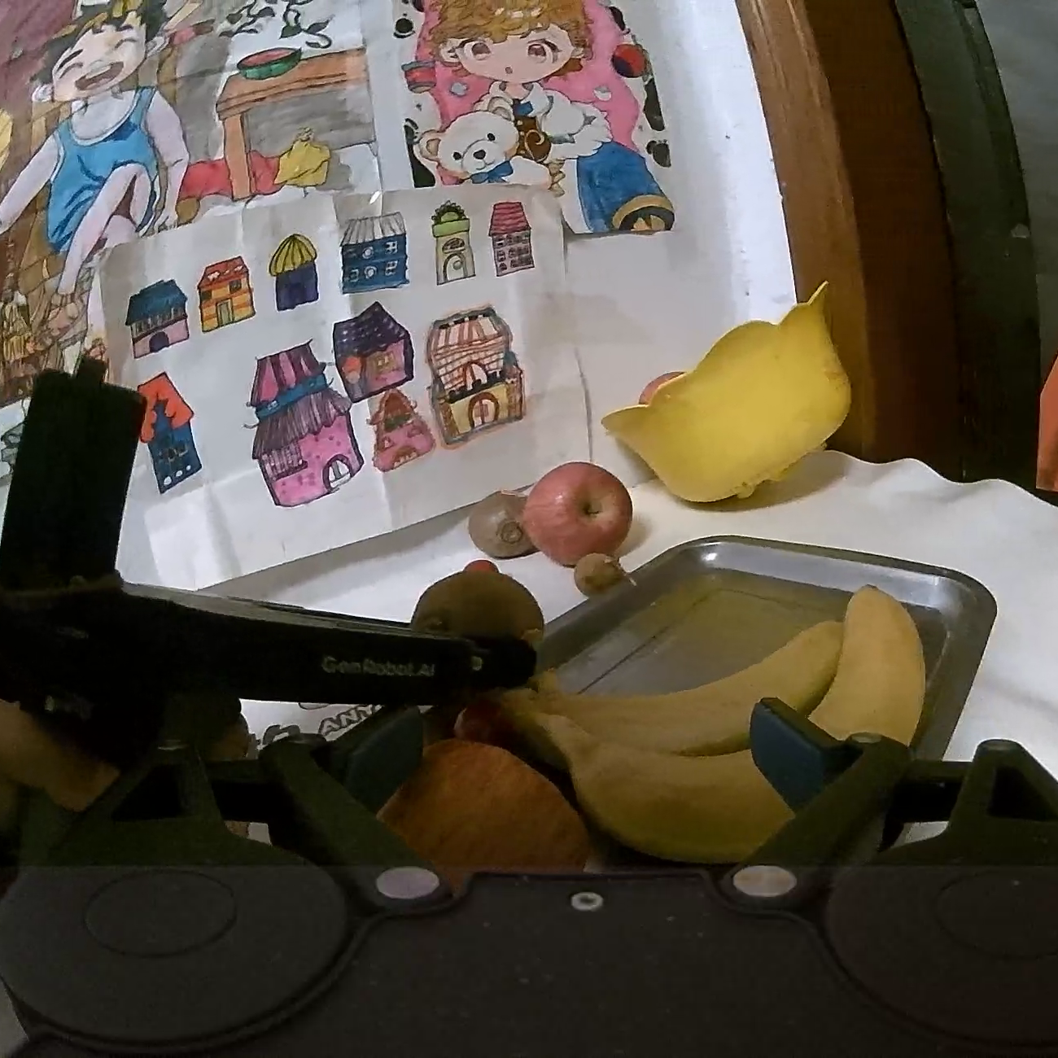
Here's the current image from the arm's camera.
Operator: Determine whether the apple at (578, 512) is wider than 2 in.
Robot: Yes.
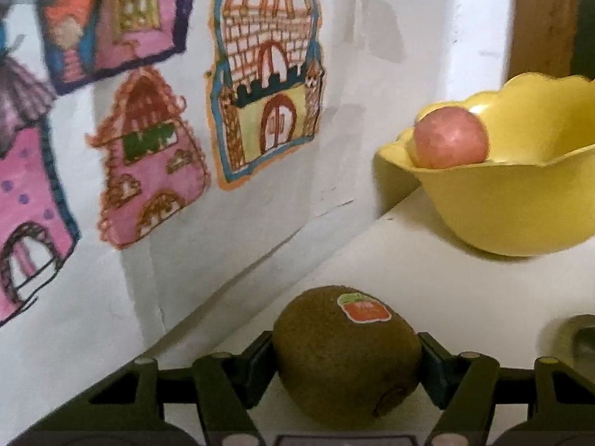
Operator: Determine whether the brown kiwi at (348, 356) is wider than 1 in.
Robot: Yes.
